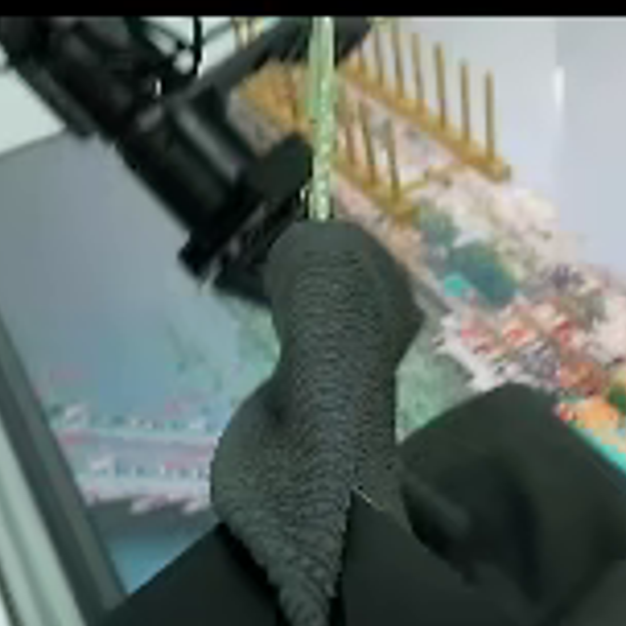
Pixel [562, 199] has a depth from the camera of 92.7 cm.
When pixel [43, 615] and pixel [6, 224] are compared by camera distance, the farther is pixel [6, 224].
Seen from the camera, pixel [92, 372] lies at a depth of 80.7 cm.
